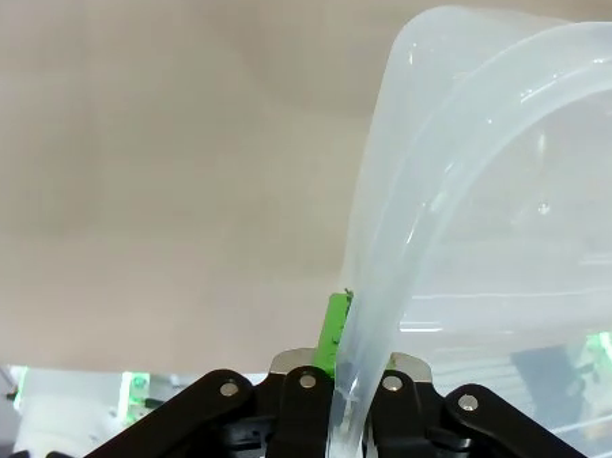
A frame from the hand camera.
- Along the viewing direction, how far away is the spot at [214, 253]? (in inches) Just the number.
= 13.6
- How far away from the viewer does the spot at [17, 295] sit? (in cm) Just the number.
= 34.9
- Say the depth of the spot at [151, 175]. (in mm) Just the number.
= 306
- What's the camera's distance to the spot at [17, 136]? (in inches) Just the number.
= 11.0
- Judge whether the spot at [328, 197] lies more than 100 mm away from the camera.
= Yes.
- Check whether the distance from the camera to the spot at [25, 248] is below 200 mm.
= No.
